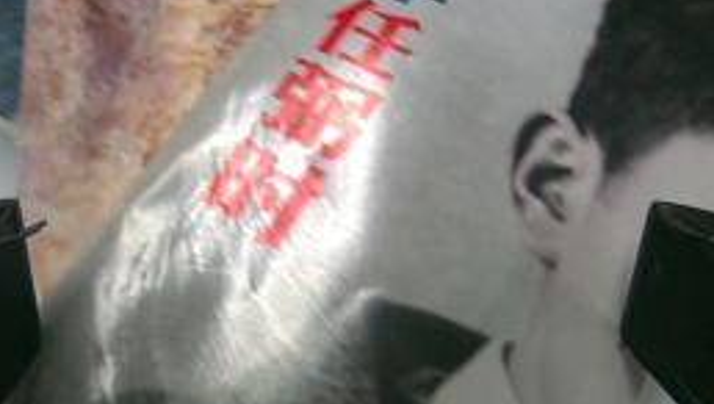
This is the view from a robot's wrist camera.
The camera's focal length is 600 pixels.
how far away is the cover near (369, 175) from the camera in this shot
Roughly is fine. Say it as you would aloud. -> eleven centimetres
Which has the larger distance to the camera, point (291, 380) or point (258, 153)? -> point (258, 153)
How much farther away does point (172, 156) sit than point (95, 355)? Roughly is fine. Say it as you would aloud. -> three centimetres
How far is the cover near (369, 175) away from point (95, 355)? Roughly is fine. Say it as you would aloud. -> six centimetres
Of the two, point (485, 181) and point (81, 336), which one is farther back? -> point (485, 181)
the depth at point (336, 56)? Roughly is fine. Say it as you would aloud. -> twelve centimetres
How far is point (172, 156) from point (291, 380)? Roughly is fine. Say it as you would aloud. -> five centimetres
